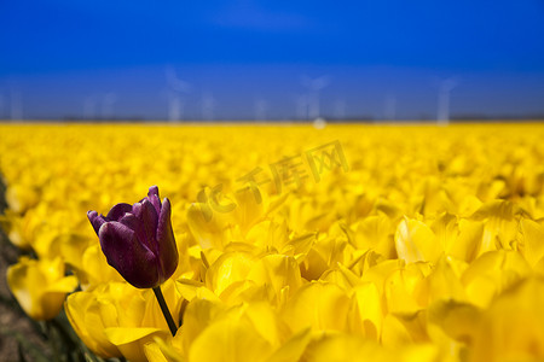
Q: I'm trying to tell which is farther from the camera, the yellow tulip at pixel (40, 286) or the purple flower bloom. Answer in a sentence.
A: In terms of distance to the camera, between the yellow tulip at pixel (40, 286) and the purple flower bloom the larger belongs to the yellow tulip.
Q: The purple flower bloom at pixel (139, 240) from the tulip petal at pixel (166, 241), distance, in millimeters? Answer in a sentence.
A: The distance separating the purple flower bloom at pixel (139, 240) and the tulip petal at pixel (166, 241) is roughly 18 mm.
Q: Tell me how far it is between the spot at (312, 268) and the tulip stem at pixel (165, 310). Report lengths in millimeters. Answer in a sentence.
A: In the real scene, the spot at (312, 268) and the tulip stem at pixel (165, 310) are separated by 125 mm, point to point.
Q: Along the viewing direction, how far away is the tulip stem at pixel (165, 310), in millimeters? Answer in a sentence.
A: The tulip stem at pixel (165, 310) sits 463 mm from the camera.
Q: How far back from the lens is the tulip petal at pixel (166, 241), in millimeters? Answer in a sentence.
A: Looking through the camera, the tulip petal at pixel (166, 241) is about 461 mm away.
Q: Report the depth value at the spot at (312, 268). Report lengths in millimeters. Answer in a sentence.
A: Relative to the camera, the spot at (312, 268) sits at a depth of 539 mm.
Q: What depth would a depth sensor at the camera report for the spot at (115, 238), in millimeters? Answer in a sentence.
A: In camera coordinates, the spot at (115, 238) has a depth of 442 mm.
